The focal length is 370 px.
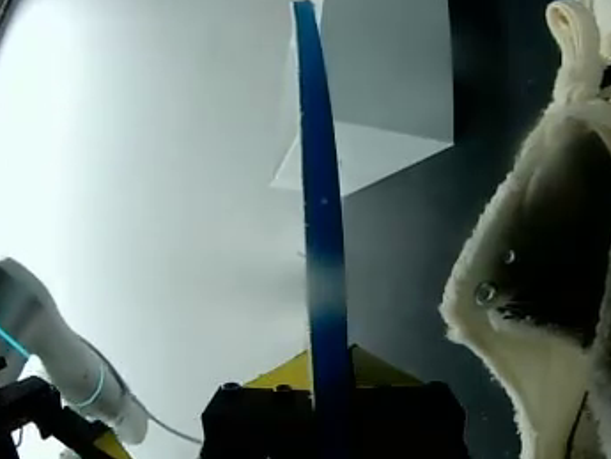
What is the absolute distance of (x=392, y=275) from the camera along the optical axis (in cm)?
44.9

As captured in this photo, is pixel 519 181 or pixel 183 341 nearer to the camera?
pixel 519 181

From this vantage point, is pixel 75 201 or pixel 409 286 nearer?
pixel 409 286

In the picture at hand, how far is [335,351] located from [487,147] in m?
0.258

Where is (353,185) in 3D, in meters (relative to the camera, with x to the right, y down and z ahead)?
(0.073, -0.069, 0.573)

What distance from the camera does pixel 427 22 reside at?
0.331 m

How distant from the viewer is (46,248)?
1.379m

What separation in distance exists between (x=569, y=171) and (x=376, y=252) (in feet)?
1.325

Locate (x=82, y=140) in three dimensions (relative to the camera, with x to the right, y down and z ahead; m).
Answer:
(-0.995, -0.378, 1.412)

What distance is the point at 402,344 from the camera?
399 millimetres

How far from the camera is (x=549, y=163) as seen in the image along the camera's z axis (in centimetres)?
11.4

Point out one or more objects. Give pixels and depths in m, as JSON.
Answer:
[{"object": "insole", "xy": [321, 241], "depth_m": 0.086}]

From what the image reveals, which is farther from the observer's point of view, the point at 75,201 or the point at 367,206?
the point at 75,201

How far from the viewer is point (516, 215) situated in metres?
0.127

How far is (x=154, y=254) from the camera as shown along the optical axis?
4.774 feet

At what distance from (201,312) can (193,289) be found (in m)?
0.099

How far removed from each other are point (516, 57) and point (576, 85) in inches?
6.95

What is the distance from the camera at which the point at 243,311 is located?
4.928 feet
